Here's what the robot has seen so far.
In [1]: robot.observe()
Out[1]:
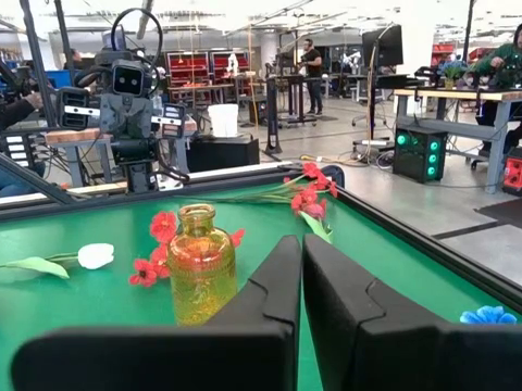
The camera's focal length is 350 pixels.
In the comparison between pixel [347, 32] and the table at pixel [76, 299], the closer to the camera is the table at pixel [76, 299].
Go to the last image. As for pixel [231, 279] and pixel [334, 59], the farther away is pixel [334, 59].
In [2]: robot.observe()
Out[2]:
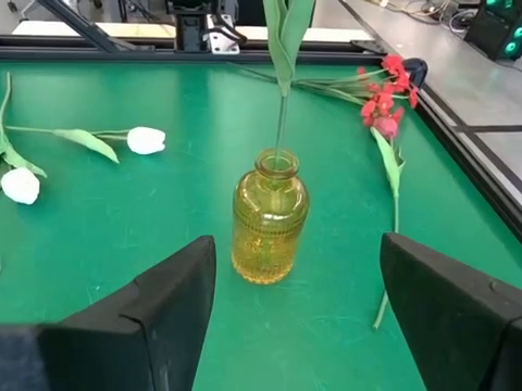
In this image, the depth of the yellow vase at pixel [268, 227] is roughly 0.28 meters.
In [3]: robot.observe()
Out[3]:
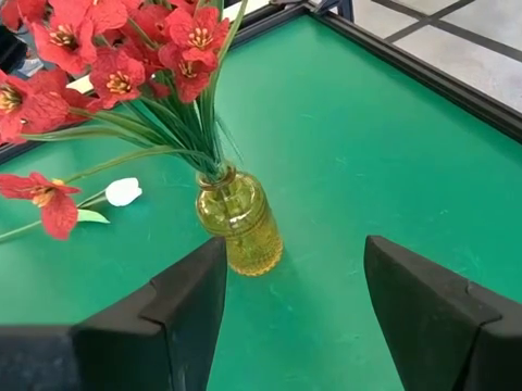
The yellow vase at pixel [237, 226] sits 0.29 meters from the camera.
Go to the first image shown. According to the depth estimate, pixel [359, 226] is 0.55 meters from the camera.
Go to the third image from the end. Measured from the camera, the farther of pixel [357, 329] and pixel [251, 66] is pixel [251, 66].
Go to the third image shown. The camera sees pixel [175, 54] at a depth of 0.16 meters.
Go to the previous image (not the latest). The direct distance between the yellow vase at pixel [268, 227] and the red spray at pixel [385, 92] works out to 0.38 meters.
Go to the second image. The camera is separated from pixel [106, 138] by 0.45 meters.
